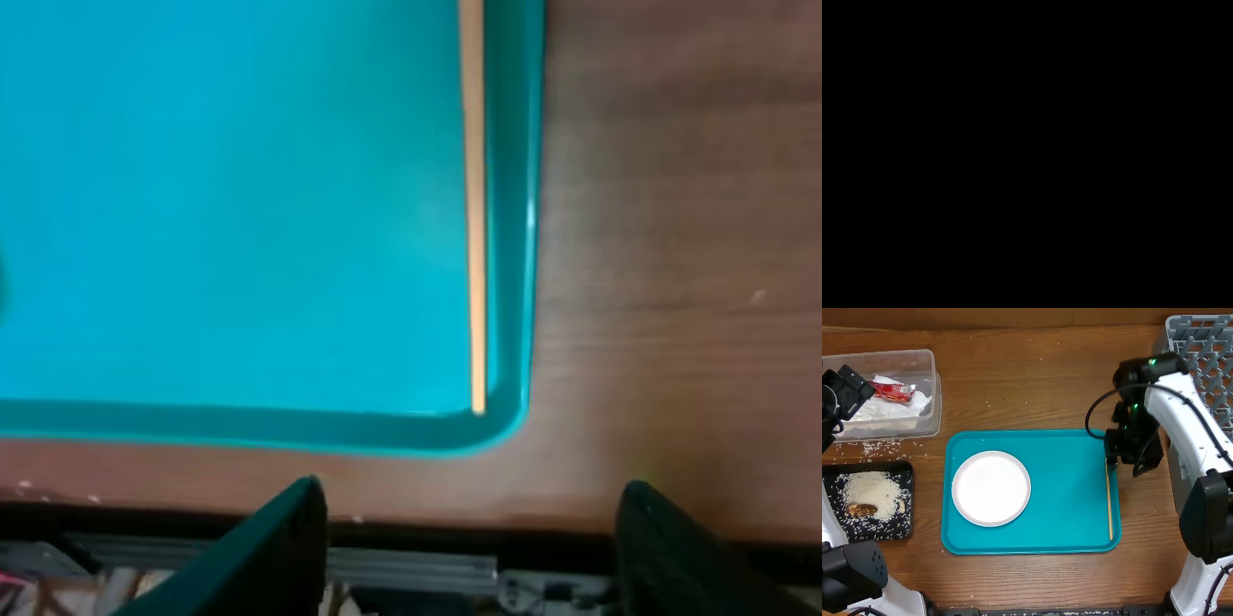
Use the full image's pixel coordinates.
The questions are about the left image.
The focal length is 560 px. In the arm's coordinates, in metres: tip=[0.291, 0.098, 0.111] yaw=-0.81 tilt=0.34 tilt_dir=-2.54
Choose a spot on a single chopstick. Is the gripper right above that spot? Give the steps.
Single chopstick: pixel (471, 205)
Where the gripper would land: (491, 168)
Error right in the image ≈ -0.006 m
Error up in the image ≈ -0.015 m
Image right, in the arm's axes = (cos(yaw), sin(yaw)) = (cos(-0.81), sin(-0.81)) = (0.689, -0.724)
Image up, in the arm's axes = (-sin(yaw), cos(yaw)) = (0.724, 0.689)
Move = error right × image right + error up × image up = -0.006 × (0.689, -0.724) + (-0.015) × (0.724, 0.689) = (-0.015, -0.006) m
Target = tip + move = (0.291, 0.098) + (-0.015, -0.006) = (0.276, 0.092) m
Distance to move = √((-0.015)² + (-0.006)²) = 0.016 m
Lined up (within 0.02 m)? 0.016 < 0.02, so yes
